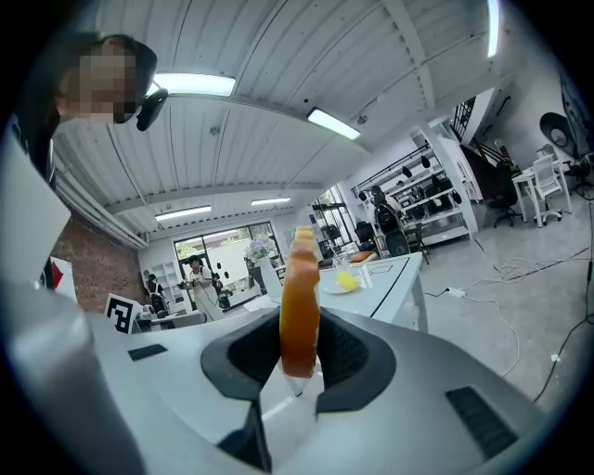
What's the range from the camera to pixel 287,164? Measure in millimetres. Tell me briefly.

From where the picture was taken, pixel 287,164 is about 2974 mm away.

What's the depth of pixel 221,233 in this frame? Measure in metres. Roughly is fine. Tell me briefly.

From the lens, pixel 221,233 is about 4.25 m away.

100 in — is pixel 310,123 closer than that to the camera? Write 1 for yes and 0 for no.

1

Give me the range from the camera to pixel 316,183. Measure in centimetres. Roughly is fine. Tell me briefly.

Pixel 316,183 has a depth from the camera of 444 cm.

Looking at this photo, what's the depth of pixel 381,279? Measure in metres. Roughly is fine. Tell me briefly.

Looking through the camera, pixel 381,279 is about 0.45 m away.

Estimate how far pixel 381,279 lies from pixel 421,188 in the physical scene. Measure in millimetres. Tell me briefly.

The real-world distance between pixel 421,188 and pixel 381,279 is approximately 3079 mm.

